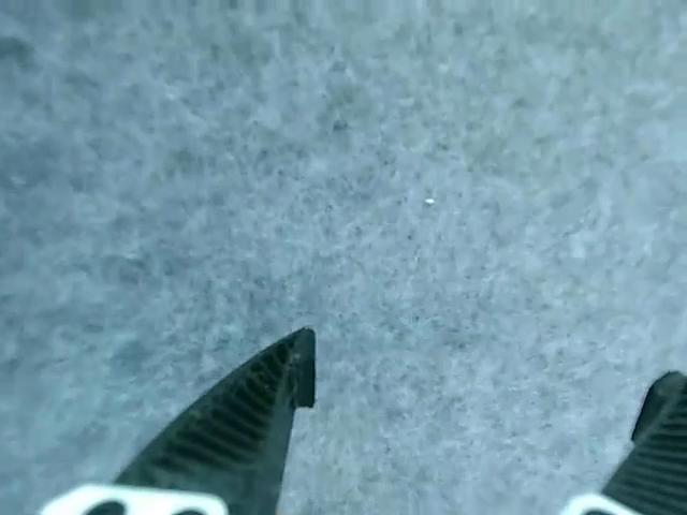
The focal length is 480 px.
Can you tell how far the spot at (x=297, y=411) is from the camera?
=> approx. 12.9 centimetres
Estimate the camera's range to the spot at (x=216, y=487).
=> approx. 7.7 centimetres
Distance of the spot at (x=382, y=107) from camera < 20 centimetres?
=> yep
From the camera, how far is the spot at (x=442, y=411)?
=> approx. 13.4 centimetres
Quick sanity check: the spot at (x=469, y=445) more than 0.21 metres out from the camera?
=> nope
